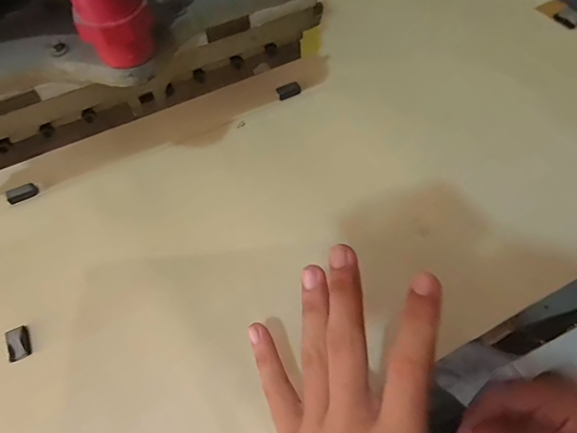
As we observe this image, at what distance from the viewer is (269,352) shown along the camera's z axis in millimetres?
226

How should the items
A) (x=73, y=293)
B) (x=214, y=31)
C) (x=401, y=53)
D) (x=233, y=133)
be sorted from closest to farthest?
(x=214, y=31) < (x=73, y=293) < (x=233, y=133) < (x=401, y=53)

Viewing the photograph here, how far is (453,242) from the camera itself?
306mm

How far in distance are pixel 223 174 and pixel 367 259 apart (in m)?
0.146

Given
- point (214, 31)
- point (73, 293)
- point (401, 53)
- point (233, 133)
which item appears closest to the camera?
point (214, 31)

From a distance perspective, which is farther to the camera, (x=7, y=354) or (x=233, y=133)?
(x=233, y=133)

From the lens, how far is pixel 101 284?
29.8 centimetres

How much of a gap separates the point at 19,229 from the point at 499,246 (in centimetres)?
38.5

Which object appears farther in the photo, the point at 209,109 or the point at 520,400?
the point at 209,109

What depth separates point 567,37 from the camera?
16.55 inches

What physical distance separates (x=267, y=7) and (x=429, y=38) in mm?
274

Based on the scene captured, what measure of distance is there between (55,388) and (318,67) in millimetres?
356

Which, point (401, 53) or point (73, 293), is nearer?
point (73, 293)

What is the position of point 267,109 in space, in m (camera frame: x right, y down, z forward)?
(-0.021, -0.104, 0.388)

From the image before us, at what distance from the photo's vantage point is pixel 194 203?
1.092 feet

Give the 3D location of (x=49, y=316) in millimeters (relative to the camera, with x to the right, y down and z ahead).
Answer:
(-175, 73, 285)

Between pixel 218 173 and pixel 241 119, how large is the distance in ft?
0.207

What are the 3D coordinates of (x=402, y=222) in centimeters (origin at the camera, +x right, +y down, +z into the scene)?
(8.8, 0.5, 31.4)

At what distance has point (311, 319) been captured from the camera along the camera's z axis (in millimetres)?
213

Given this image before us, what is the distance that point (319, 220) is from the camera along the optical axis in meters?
0.312

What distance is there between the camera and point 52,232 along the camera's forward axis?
0.322m

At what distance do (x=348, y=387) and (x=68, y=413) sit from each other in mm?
184

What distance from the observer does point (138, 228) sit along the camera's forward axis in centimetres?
32.0
